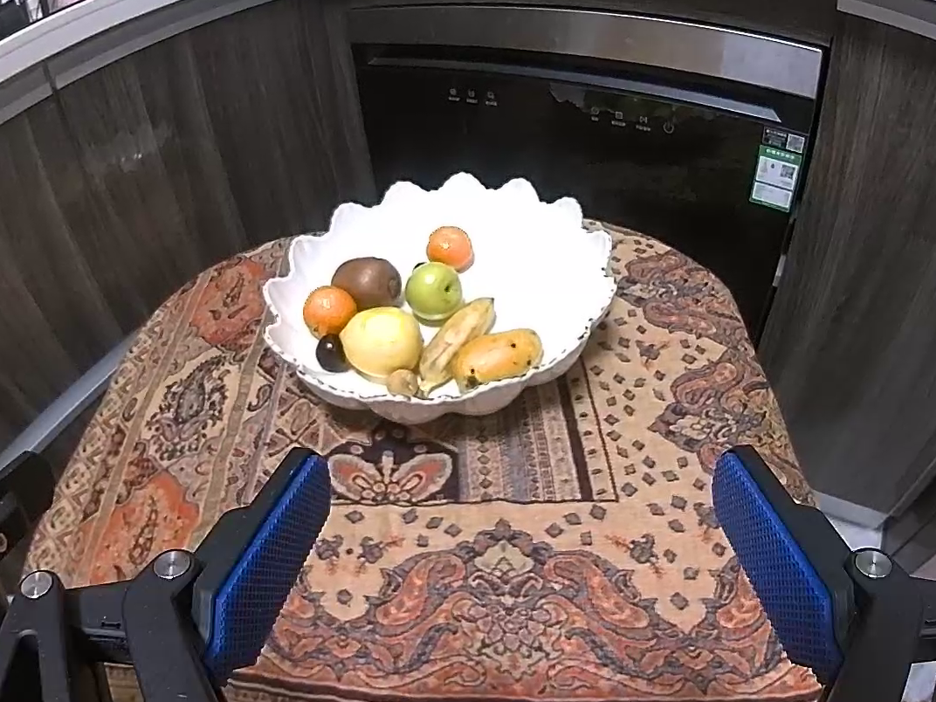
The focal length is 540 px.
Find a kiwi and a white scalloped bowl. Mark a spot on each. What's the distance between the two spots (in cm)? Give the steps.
Kiwi: pixel (367, 282), depth ≈ 44.1 cm
White scalloped bowl: pixel (513, 225), depth ≈ 51.6 cm
Difference across the image ≈ 13.5 cm
Depth difference = 51.6 − 44.1 = 7.5 cm
Total distance = √(difference across the image² + depth difference²) = √(13.5² + 7.5²) = 15.4 cm
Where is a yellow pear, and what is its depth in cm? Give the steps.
Position in the image: (382, 343)
Edge pixels: (346, 357), (419, 326)
Apparent size = √((419 − 346)² + (357 − 326)²) = 79 px
Actual size ≈ 6.1 cm
Depth = focal length × actual size / apparent size = 540 × 6.1 / 79 = 41.7 cm
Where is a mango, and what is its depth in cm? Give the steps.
Position in the image: (498, 358)
Edge pixels: (451, 366), (542, 347)
Apparent size = √((542 − 451)² + (366 − 347)²) = 93 px
Actual size ≈ 6.8 cm
Depth = focal length × actual size / apparent size = 540 × 6.8 / 93 = 39.5 cm
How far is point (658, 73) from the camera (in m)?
0.503
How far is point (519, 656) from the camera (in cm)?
25.2
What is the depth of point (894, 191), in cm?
43.3
